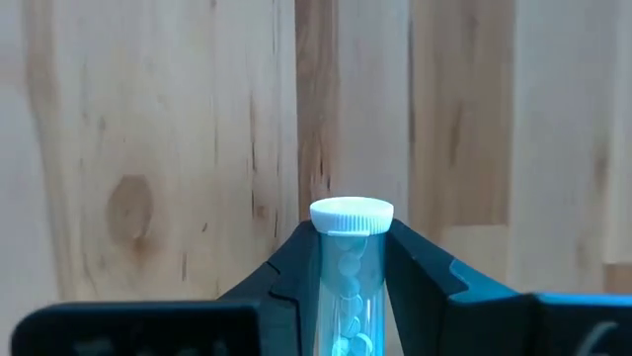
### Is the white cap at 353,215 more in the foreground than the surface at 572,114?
yes

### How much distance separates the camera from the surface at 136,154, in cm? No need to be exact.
12 centimetres or so.

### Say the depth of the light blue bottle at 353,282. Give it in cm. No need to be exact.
10 centimetres or so.

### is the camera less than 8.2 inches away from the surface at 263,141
yes

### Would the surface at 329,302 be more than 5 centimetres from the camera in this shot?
yes

